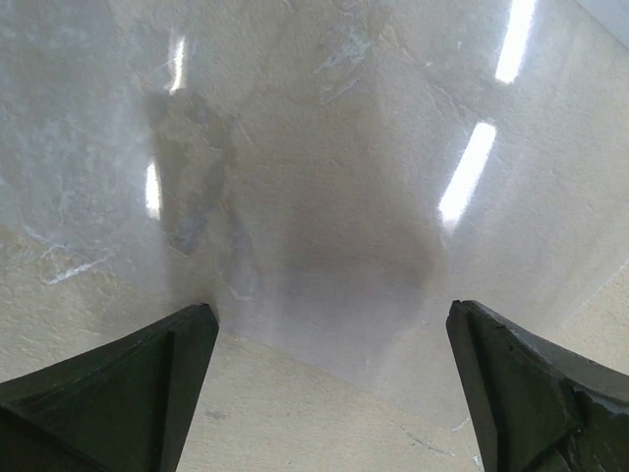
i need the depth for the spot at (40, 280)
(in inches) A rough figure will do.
6 in.
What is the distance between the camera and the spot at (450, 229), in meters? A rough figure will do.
0.16 m.
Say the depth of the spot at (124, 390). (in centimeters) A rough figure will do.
9 cm.
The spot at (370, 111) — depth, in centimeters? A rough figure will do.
14 cm.
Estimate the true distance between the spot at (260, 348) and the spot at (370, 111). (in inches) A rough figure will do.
4 in.
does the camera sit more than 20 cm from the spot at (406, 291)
Nope.
